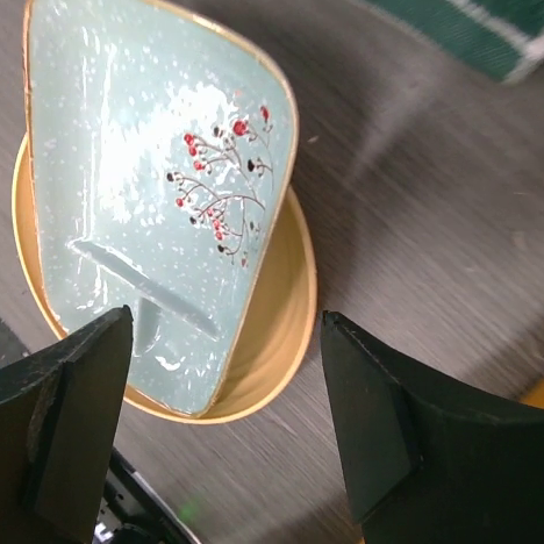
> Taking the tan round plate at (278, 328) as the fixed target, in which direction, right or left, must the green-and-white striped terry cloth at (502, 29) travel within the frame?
left
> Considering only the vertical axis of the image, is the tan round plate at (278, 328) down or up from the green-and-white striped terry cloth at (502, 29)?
down
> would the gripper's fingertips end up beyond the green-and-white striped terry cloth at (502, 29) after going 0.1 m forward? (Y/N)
Y.
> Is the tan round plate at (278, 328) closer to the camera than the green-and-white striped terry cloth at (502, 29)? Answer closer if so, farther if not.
farther
